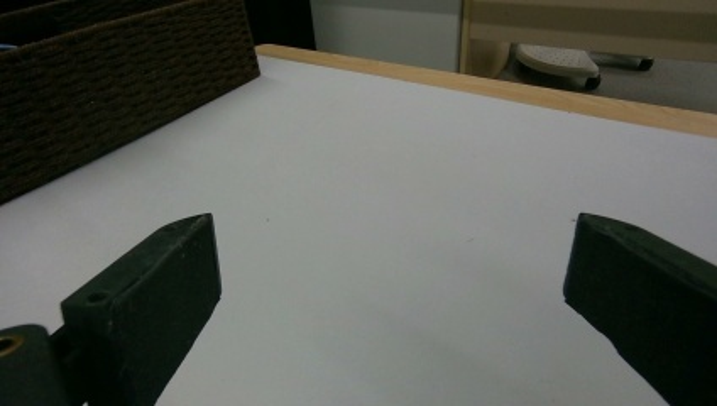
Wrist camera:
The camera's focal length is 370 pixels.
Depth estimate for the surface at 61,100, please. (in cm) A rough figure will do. 37 cm.
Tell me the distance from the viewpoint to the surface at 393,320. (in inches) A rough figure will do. 9 in.
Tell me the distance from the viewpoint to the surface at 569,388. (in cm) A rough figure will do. 18 cm.
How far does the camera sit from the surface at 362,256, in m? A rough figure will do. 0.27 m.
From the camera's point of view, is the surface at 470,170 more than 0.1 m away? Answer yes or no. Yes.
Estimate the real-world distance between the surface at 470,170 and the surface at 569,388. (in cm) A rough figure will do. 19 cm.
